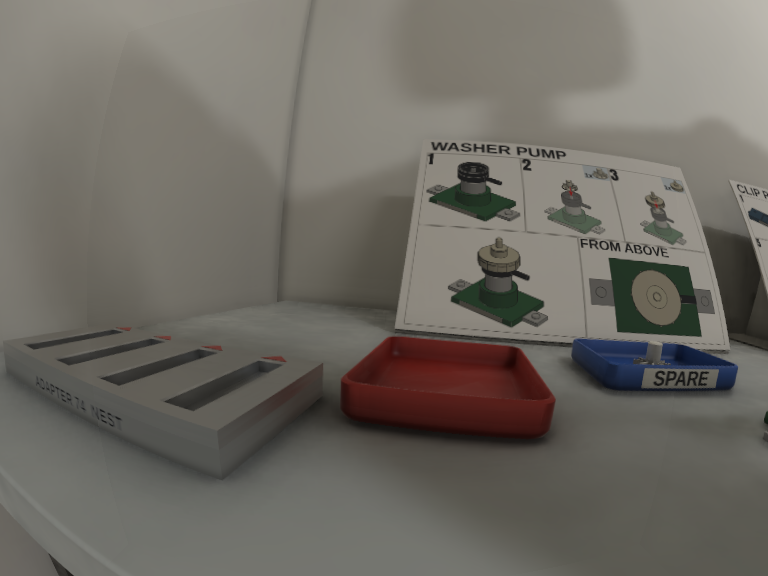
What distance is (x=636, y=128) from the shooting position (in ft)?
1.68

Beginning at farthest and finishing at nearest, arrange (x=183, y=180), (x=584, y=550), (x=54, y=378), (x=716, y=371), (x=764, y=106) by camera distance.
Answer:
(x=764, y=106)
(x=183, y=180)
(x=716, y=371)
(x=54, y=378)
(x=584, y=550)

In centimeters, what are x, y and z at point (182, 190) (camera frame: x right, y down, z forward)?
(-23.5, -11.4, 38.9)

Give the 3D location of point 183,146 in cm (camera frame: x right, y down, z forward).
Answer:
(-23.4, -16.5, 37.8)

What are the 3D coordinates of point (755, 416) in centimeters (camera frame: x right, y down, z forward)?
(23.0, 8.0, 14.3)

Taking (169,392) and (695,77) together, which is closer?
(169,392)

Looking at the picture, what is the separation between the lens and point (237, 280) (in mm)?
527

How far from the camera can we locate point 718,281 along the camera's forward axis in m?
0.49

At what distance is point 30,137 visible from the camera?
0.19m

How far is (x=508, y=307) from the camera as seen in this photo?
395mm

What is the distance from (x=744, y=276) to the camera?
0.48 metres

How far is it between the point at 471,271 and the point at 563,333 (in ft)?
0.41

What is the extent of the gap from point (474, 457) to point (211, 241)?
1.420ft

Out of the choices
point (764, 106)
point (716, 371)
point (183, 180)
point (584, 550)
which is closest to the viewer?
point (584, 550)

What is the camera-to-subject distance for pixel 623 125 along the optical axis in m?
0.52

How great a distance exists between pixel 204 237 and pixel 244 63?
10.46 inches

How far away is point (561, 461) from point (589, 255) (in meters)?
0.35

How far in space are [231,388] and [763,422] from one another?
0.984 ft

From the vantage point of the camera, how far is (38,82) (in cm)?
17.8

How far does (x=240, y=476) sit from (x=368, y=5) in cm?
78.3

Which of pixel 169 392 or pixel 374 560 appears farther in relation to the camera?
pixel 169 392

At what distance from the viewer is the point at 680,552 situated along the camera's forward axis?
65mm

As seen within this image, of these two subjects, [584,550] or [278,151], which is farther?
[278,151]
